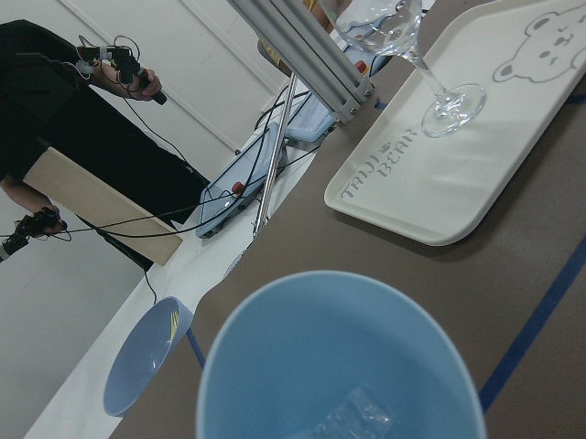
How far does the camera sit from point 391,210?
16.45 inches

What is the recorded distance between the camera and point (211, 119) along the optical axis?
2348 millimetres

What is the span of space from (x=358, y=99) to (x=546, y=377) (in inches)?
17.26

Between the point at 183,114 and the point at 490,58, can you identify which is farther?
the point at 183,114

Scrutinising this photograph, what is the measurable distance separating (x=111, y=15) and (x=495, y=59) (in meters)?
2.049

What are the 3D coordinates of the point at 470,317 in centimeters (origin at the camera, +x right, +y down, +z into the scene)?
(12.1, 6.6, 29.3)

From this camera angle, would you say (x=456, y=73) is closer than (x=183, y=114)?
Yes

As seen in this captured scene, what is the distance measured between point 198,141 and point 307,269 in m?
2.017

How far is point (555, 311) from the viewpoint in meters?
0.255

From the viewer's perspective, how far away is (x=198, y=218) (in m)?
1.077

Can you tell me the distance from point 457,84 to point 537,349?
31.2cm

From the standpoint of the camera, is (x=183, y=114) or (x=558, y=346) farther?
(x=183, y=114)

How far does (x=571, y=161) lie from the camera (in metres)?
0.308

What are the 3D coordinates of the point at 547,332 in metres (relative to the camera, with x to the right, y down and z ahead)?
(0.150, 0.065, 0.251)

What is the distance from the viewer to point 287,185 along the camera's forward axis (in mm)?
874

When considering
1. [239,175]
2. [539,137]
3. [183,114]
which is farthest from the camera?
[183,114]

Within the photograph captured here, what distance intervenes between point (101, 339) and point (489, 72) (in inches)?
45.09

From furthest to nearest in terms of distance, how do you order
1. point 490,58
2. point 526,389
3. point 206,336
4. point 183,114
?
1. point 183,114
2. point 206,336
3. point 490,58
4. point 526,389

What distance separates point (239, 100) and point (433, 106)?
205.9cm

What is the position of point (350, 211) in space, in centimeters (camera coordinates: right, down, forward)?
(6.0, -1.1, 45.2)

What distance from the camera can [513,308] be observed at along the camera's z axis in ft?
0.902

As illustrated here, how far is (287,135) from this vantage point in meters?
0.966

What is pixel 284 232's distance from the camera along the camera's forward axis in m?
0.551
